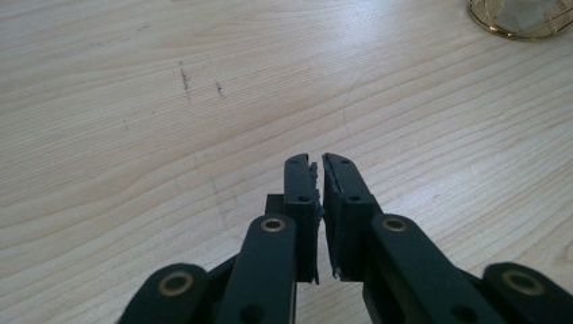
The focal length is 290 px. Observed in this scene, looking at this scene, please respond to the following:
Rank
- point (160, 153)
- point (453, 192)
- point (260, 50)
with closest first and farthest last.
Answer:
point (453, 192)
point (160, 153)
point (260, 50)

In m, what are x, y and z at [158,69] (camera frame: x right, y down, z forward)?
(-0.092, -0.066, 0.209)

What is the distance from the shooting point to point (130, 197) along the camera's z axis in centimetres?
16.0

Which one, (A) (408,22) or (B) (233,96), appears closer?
(B) (233,96)

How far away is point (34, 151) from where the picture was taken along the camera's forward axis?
18.0cm

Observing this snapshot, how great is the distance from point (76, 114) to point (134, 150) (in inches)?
2.24

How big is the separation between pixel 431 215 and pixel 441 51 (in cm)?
12.2

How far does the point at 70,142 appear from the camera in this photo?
18.2 cm

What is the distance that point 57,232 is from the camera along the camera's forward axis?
15.3 centimetres

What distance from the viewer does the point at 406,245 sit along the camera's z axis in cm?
6.4

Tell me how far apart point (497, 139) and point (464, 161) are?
2.6 cm

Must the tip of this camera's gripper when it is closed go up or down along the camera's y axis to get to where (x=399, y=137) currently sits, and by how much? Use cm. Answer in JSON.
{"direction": "up", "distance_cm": 2.2}

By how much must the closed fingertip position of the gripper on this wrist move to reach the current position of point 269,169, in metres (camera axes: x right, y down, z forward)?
(-0.019, -0.003, 0.050)

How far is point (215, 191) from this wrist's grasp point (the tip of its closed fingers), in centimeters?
6.7

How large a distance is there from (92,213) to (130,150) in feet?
0.135

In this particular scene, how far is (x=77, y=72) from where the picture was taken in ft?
0.699

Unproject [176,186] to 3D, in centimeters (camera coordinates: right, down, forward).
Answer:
(-6.1, 1.4, 16.2)

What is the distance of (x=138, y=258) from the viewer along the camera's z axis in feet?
0.471

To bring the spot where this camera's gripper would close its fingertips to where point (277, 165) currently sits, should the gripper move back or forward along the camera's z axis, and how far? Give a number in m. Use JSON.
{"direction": "forward", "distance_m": 0.051}

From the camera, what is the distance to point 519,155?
0.158m

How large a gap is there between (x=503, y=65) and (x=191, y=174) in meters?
0.210

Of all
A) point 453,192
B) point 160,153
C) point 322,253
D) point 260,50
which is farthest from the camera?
point 260,50

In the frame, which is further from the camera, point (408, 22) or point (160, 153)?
point (408, 22)

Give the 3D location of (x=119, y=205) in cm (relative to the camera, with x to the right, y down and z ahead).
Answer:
(-9.1, 2.4, 15.8)

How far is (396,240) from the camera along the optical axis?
0.066 meters

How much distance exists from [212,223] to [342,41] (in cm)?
15.5

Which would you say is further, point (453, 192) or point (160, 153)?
point (160, 153)
